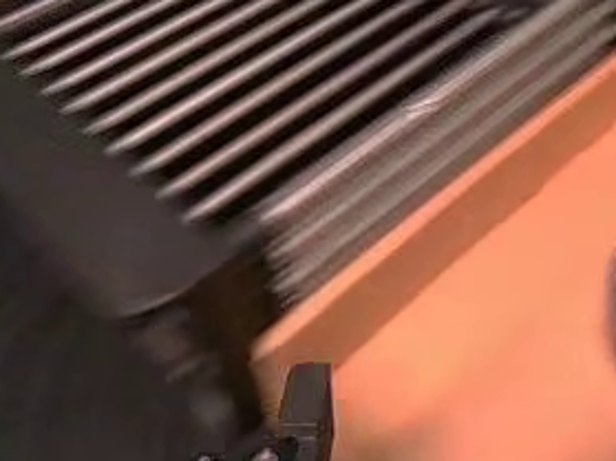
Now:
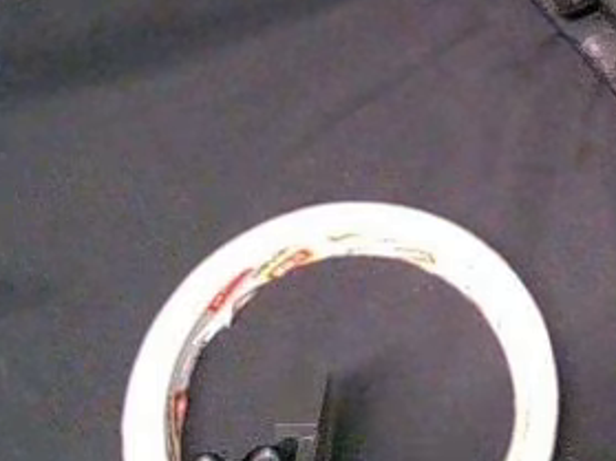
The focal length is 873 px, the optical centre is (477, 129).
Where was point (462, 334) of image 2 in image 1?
out of view
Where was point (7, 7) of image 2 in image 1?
out of view
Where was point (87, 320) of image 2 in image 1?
out of view
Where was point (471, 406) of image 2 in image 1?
out of view
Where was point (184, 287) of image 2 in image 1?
out of view
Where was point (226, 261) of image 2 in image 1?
out of view
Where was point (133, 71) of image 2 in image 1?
out of view
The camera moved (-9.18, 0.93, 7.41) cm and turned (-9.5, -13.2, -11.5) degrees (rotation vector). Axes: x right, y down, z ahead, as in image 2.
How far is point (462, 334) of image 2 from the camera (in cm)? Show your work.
In image 1: out of view, so can't triangulate
Depth ≈ 20.4 cm
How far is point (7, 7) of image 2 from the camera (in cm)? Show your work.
In image 1: out of view, so can't triangulate
Depth ≈ 26.4 cm
